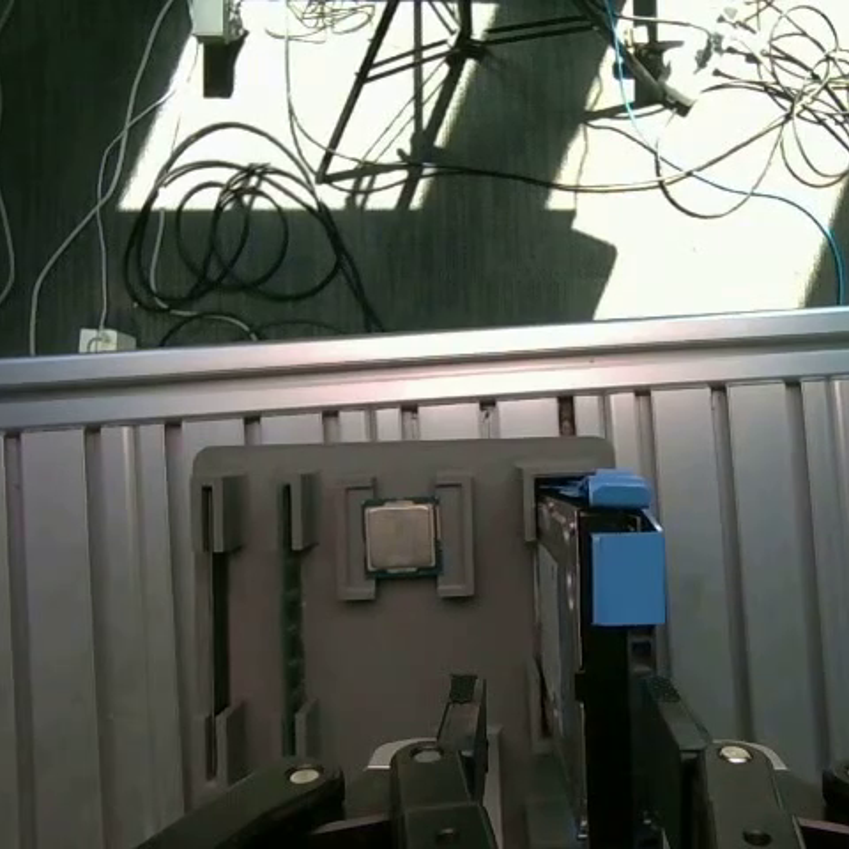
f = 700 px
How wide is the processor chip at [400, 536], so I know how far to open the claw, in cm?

3.4 centimetres

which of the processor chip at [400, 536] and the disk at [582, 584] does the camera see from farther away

That would be the processor chip.

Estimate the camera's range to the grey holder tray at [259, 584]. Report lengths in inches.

Roughly 13.4 inches.

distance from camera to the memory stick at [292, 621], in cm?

32.6 centimetres from the camera.

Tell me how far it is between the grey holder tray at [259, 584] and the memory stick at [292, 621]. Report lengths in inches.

approx 1.1 inches

